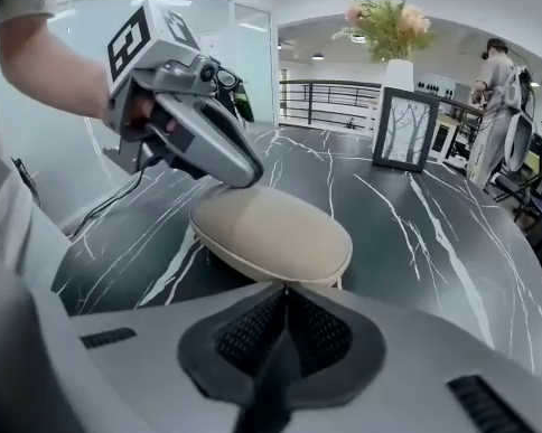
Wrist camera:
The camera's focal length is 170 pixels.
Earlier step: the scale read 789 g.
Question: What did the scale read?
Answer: The scale read 789 g.

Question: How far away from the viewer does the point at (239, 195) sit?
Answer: The point at (239, 195) lies at roughly 0.140 m from the camera.

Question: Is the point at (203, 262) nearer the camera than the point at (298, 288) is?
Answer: No

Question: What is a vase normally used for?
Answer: Holding flowers

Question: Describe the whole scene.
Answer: A beige, rounded object sits on a dark table with white veins, with one gripper touching it and another in the foreground. A framed picture of bare trees and a white vase of flowers stand farther back on the table. Someone wearing a cap stands in the background on the right.

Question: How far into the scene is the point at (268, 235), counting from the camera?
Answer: The point at (268, 235) has a depth from the camera of 0.129 m.

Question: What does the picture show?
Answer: A hand-held gripper touches a beige, rounded object on a dark marble-patterned table, seen from another gripper's camera.

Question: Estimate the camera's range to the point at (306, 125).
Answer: The point at (306, 125) appears at a camera distance of 3.115 m.

